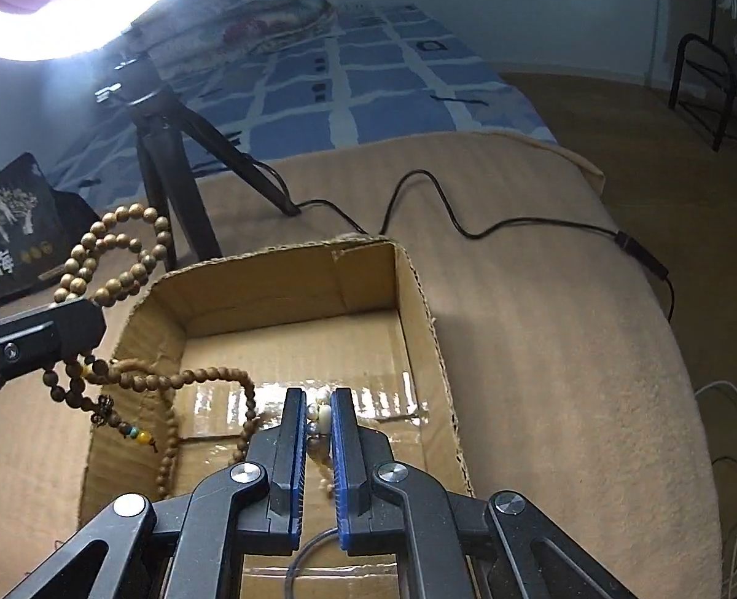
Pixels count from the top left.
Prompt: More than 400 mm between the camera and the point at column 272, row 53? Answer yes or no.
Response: yes

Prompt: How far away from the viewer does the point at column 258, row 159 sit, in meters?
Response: 0.412 m, roughly.

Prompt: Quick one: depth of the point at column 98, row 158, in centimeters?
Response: 55.6 cm.

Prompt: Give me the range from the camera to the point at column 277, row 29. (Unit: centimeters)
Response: About 71.7 cm.

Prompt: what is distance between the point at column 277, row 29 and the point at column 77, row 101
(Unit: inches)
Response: Close to 23.2 in.

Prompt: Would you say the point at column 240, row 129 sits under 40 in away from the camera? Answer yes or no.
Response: yes

